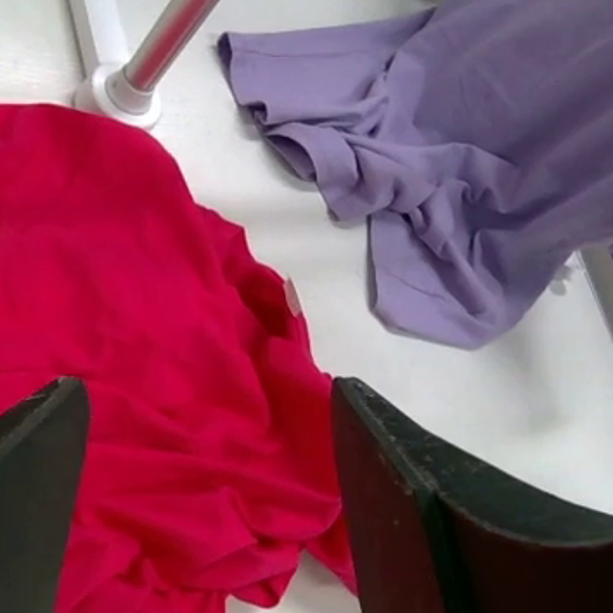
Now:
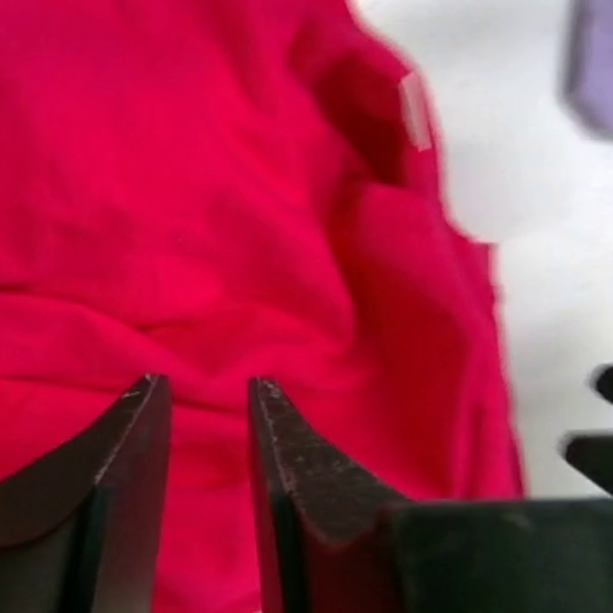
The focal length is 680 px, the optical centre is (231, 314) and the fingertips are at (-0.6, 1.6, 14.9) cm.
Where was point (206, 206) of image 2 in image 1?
[189, 338]
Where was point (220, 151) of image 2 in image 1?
[195, 311]
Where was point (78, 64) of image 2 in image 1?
[122, 265]
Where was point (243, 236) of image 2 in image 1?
[208, 356]
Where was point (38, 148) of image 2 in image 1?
[104, 303]
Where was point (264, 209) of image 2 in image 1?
[219, 341]
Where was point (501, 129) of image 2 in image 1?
[338, 323]
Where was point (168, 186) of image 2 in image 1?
[170, 325]
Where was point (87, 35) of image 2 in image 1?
[125, 253]
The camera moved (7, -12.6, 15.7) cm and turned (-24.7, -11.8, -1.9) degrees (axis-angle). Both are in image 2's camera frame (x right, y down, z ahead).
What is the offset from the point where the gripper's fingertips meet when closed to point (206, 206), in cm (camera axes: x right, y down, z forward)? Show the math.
In image 1: (189, 338)
Lens distortion: small
With the camera's turn undone = (189, 338) rotated by (24.7, 11.8, 1.9) degrees = (339, 28)
Disparity in y = 28 - 206 = -178 px
Pixels from centre = 28 - 314 = -286 px
Depth = (focal length × move down - pixels from centre × move ahead) / disparity = (680 × (-12.6) - (-286) × 15.7) / (-178) = (-8568 - (-4490.2)) / (-178) = -4077.8 / (-178) = 22.9 cm
Right of the camera = (x - centre x) × depth / focal length = (206 - 231) × 22.9 / 680 = -0.8 cm
Down from the camera = (y - centre y) × depth / focal length = (206 - 314) × 22.9 / 680 = -3.6 cm
From the fingertips = (right, down, depth) - fingertips = (-0.8, -3.6, 22.9) - (-0.6, 1.6, 14.9) = (-0.2, -5.2, 8.0) cm
If I closed now, would that point be between the fingertips? no
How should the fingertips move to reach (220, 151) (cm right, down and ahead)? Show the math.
In image 1: (195, 311)
Lens distortion: small
With the camera's turn undone = (195, 311) rotated by (24.7, 11.8, 1.9) degrees = (347, -4)
Disparity in y = -4 - 151 = -155 px
Pixels from centre = -4 - 314 = -318 px
Depth = (focal length × move down - pixels from centre × move ahead) / disparity = (680 × (-12.6) - (-318) × 15.7) / (-155) = (-8568 - (-4992.6)) / (-155) = -3575.4 / (-155) = 23.1 cm
Right of the camera = (x - centre x) × depth / focal length = (220 - 231) × 23.1 / 680 = -0.4 cm
Down from the camera = (y - centre y) × depth / focal length = (151 - 314) × 23.1 / 680 = -5.5 cm
From the fingertips = (right, down, depth) - fingertips = (-0.4, -5.5, 23.1) - (-0.6, 1.6, 14.9) = (0.2, -7.1, 8.2) cm
If I closed now, would that point be between the fingertips? no
